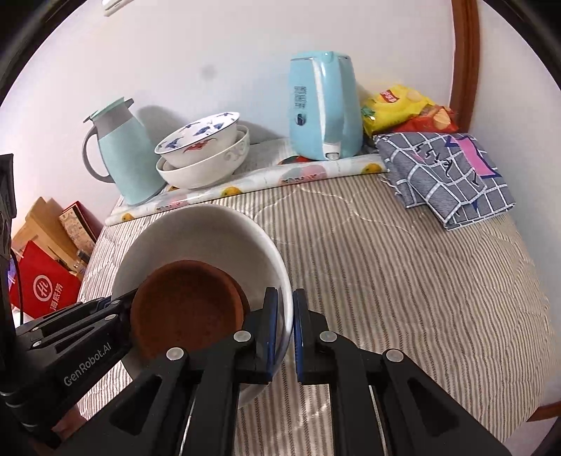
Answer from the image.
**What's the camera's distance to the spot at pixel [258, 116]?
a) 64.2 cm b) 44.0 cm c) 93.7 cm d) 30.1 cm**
b

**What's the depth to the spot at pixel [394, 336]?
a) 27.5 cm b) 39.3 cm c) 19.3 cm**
c

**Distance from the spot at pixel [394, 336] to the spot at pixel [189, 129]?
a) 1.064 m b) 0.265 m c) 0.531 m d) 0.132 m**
c

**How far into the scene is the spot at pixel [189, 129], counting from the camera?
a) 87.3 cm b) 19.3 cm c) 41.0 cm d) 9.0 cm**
c

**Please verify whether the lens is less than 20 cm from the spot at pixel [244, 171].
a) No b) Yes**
a

